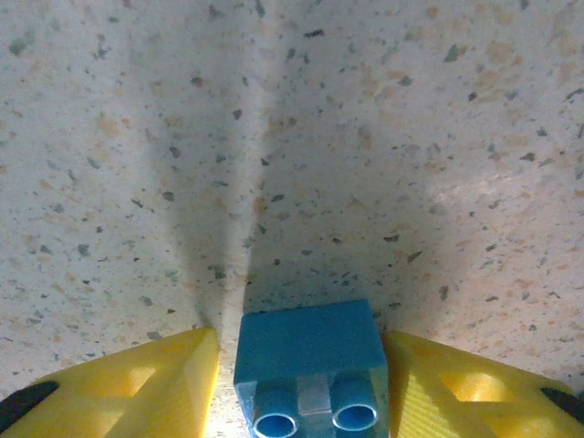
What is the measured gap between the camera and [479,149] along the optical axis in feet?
0.23

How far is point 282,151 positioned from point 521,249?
59 millimetres

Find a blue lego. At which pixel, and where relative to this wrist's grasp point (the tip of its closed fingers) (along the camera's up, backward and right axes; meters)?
(308, 345), offset (0.007, 0.017, 0.002)

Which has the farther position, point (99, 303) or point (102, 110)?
point (99, 303)

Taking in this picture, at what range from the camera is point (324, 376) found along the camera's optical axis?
2.79 inches

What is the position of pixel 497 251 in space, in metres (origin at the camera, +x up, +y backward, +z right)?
(-0.007, -0.080, 0.047)

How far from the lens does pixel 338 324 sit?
0.08 meters

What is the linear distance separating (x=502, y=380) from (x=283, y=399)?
4.1cm

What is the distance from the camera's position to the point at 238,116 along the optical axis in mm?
64

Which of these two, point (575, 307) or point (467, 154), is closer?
point (467, 154)

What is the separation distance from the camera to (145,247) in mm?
77

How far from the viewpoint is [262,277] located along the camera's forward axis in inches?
3.24

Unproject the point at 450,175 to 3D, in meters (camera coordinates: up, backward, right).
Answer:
(0.009, -0.071, 0.032)

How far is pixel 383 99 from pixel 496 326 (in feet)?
0.22

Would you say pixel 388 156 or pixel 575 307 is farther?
pixel 575 307

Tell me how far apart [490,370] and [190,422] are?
0.06 m

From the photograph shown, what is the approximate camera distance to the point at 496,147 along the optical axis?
0.224ft

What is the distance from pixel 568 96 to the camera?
0.06m
